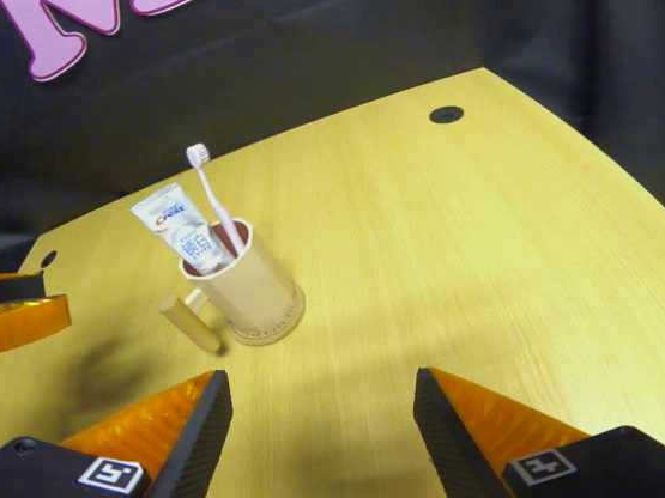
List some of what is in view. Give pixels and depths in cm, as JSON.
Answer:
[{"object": "cup", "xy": [253, 293], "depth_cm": 33.4}]

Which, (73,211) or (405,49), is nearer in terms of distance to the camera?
(405,49)

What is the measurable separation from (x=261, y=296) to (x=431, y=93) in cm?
48.3

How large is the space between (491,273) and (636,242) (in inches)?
5.97

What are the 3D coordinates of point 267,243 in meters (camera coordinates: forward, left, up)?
(0.472, 0.080, 0.007)

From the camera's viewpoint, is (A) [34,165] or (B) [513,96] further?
(A) [34,165]

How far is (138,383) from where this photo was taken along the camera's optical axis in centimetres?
37.5

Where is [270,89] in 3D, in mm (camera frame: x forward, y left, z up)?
(580, 102, 299)

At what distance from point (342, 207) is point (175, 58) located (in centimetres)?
37.3

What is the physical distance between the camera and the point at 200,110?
58.6cm

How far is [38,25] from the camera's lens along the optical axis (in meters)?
0.358

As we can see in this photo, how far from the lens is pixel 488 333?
0.292 m

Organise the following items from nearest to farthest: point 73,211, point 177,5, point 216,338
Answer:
point 216,338 < point 177,5 < point 73,211

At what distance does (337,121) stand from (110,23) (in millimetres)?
422

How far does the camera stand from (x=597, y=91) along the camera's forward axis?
52.1 centimetres

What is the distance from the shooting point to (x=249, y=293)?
1.087 feet

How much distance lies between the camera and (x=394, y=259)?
15.18 inches

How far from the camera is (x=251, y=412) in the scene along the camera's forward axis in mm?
314
